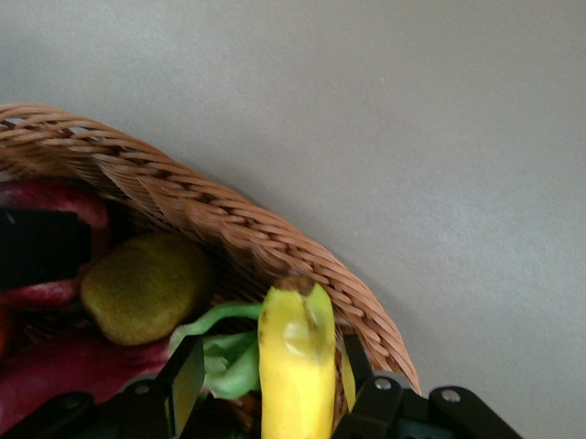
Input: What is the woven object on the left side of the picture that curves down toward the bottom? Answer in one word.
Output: Basket
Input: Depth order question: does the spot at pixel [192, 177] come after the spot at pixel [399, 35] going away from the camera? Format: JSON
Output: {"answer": false}
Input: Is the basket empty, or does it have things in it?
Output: The basket has several pieces of produce in it.
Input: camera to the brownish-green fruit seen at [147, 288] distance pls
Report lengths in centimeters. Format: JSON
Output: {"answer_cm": 18.3}
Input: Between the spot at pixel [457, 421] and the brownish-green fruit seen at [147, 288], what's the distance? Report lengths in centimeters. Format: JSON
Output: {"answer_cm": 15.1}
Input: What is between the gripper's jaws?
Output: A yellow banana and part of a green stem
